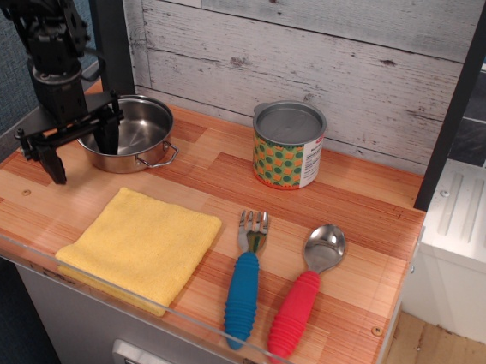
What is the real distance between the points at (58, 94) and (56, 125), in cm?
3.0
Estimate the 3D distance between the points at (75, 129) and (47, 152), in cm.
3.5
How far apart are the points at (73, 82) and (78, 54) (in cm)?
2.3
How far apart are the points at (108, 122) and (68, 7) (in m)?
0.121
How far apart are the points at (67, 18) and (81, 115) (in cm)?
9.6
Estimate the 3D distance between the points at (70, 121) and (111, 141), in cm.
5.2
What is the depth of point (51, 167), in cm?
47.4
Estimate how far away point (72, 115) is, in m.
0.459
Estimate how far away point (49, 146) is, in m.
0.461
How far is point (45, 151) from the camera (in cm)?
46.0
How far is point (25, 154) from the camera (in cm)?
46.0
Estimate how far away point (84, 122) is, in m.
0.488
